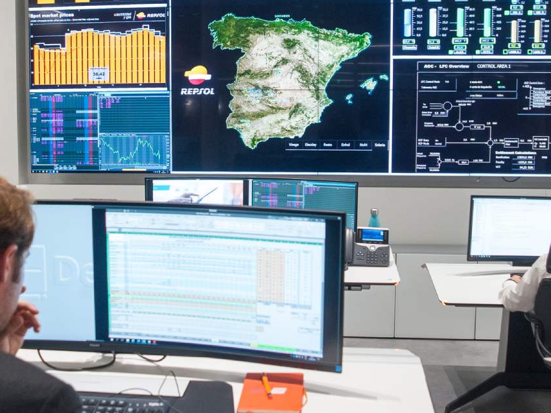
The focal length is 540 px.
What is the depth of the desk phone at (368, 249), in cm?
305.9
